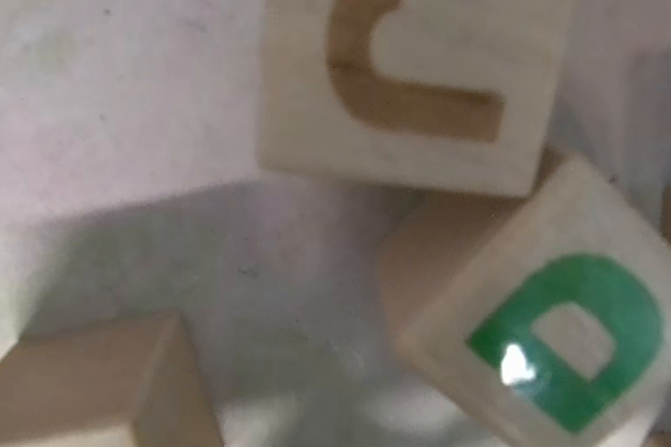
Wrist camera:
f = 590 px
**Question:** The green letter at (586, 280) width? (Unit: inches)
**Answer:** 0.7 in.

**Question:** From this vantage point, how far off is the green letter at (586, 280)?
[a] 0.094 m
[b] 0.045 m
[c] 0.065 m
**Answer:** c

